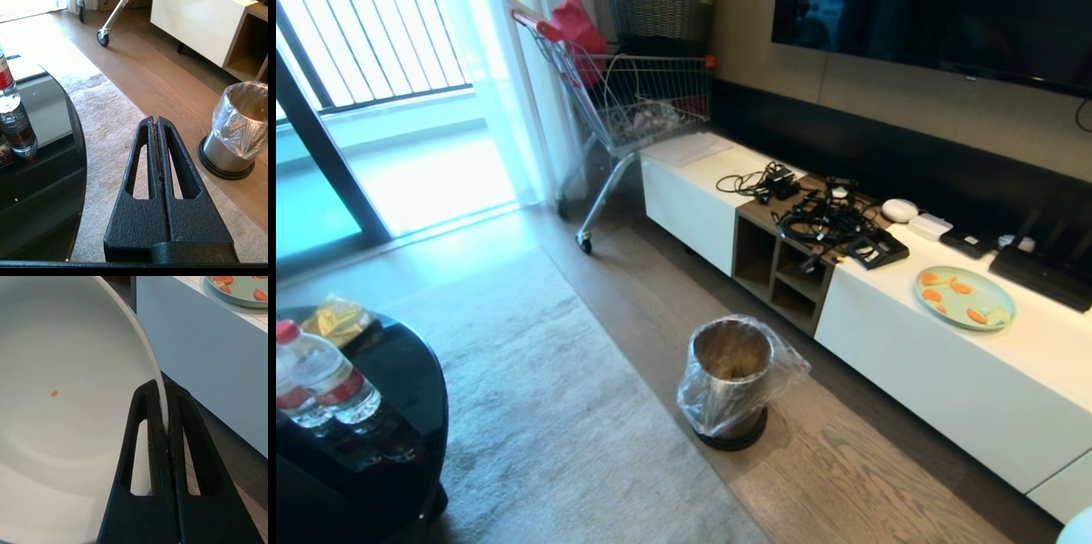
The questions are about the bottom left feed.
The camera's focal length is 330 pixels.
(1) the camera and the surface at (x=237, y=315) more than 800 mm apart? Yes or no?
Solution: No
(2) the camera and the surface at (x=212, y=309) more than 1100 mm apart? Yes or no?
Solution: No
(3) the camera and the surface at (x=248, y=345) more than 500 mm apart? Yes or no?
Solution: Yes
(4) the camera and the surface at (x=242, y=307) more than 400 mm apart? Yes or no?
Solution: Yes
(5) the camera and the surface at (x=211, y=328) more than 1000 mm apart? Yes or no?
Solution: No
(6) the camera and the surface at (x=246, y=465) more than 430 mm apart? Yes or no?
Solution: Yes
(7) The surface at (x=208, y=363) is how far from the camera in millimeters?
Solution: About 767 mm
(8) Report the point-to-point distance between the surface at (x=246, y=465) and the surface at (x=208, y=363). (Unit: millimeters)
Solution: About 308 mm
